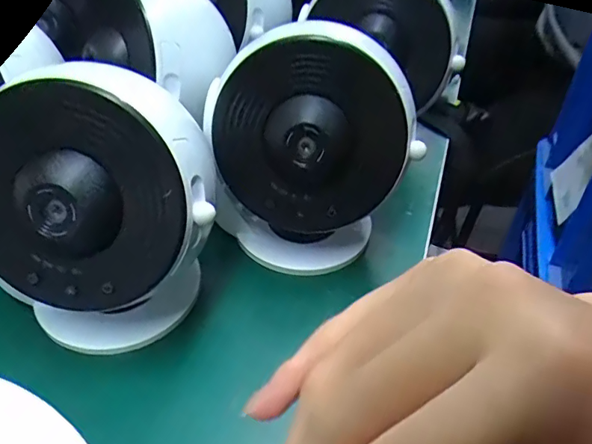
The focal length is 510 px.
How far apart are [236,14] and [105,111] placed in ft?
0.61

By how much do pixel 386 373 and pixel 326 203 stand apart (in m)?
0.17

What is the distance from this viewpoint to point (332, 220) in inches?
10.43

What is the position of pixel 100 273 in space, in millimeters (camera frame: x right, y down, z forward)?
(-84, 22, 217)

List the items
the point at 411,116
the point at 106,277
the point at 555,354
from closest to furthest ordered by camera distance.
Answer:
1. the point at 555,354
2. the point at 106,277
3. the point at 411,116

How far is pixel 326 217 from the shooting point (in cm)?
26.5

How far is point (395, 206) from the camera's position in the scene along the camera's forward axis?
0.33 meters

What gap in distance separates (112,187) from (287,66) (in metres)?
0.10

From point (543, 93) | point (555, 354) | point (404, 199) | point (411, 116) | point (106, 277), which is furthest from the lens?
point (543, 93)

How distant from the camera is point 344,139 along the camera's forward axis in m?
0.25

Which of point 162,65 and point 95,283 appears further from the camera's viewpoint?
point 162,65

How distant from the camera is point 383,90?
24.1cm

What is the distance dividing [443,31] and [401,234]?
132 mm

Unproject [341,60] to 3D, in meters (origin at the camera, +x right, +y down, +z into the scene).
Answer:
(0.021, -0.075, 0.235)

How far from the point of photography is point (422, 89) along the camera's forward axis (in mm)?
389

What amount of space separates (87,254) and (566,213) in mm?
498

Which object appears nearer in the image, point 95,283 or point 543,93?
point 95,283

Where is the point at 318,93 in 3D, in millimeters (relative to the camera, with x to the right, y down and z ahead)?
(10, -61, 241)

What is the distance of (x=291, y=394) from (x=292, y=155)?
0.461 ft

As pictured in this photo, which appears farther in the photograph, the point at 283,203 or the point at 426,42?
the point at 426,42

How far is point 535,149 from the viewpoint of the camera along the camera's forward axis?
74.3 cm

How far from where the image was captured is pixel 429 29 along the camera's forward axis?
33.5 cm

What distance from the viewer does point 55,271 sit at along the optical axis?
218mm
